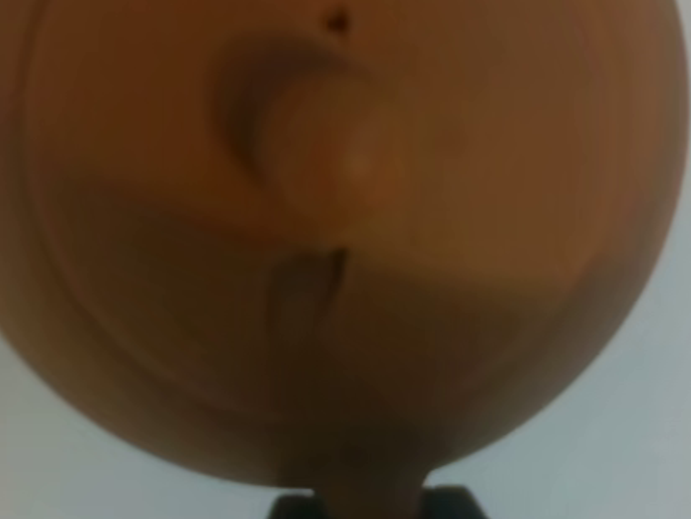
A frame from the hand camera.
Estimate the camera's range to the spot at pixel 64,441. (in centimetres)

32.2 cm

Estimate the camera's range to the spot at pixel 22,477. (in centimetres)

32.7 cm

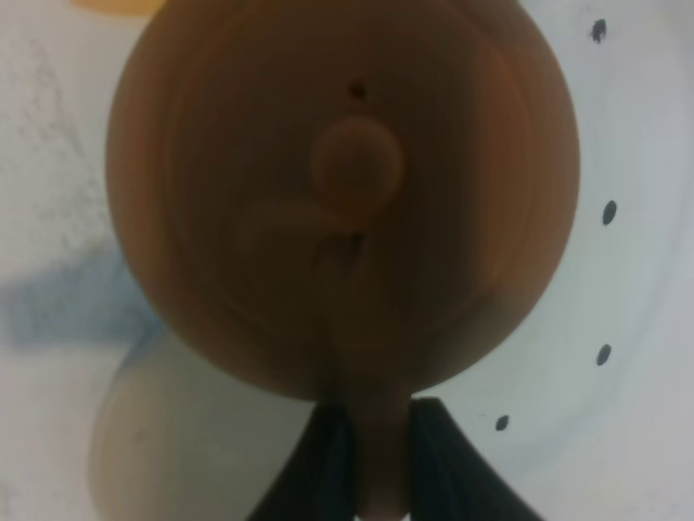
Estimate the camera's range to the spot at pixel 220,391. (in centimetres)

21.2 cm

Estimate the camera's range to the spot at pixel 236,472. (in centimetres)

22.6 cm

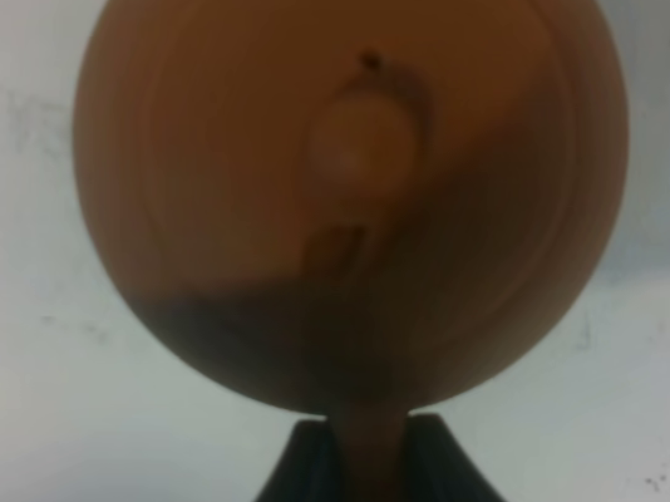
Estimate the camera's range to the loop handle seen at 370,476. (in centimetres)

10.9 cm

Estimate the camera's range to the spot at pixel 35,433. (in centimetres)

21.8 cm

